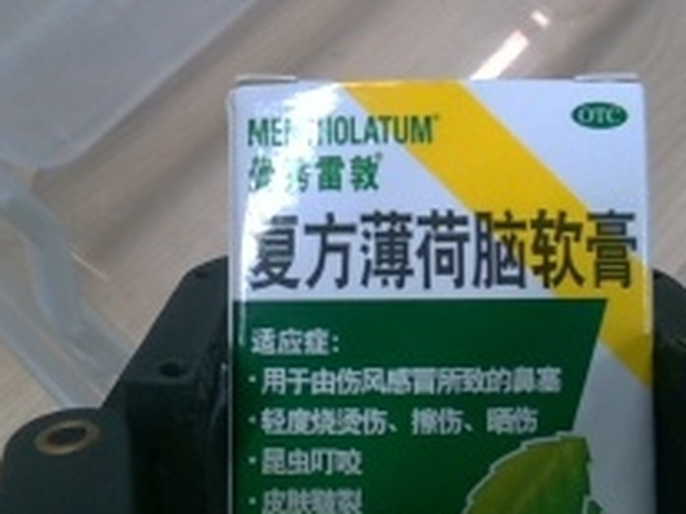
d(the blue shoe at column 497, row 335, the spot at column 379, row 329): Not in the image.
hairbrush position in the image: Not in this picture.
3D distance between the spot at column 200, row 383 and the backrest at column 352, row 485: No backrest in view.
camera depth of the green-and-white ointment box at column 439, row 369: 7.9 centimetres.
